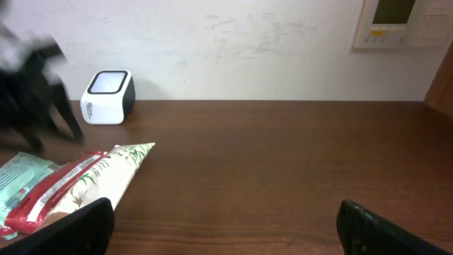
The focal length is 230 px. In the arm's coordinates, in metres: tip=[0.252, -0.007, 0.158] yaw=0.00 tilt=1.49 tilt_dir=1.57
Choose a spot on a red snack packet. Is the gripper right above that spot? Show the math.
Red snack packet: pixel (25, 218)
Going straight down, the gripper lands: below the picture
Offset right in the picture ~ -0.233 m
Offset up in the picture ~ 0.114 m
Picture right, in the arm's axes = (cos(yaw), sin(yaw)) = (cos(0.00), sin(0.00)) = (1.000, 0.000)
Picture up, in the arm's axes = (-sin(yaw), cos(yaw)) = (0.000, 1.000)
Move = offset right * picture right + offset up * picture up = -0.233 * (1.000, 0.000) + 0.114 * (0.000, 1.000) = (-0.233, 0.114) m
Goal = tip + move = (0.252, -0.007) + (-0.233, 0.114) = (0.019, 0.107) m
Distance to move = sqrt((-0.233)**2 + 0.114**2) = 0.259 m
Lined up (within 0.02 m)? 0.259 >= 0.02, so no
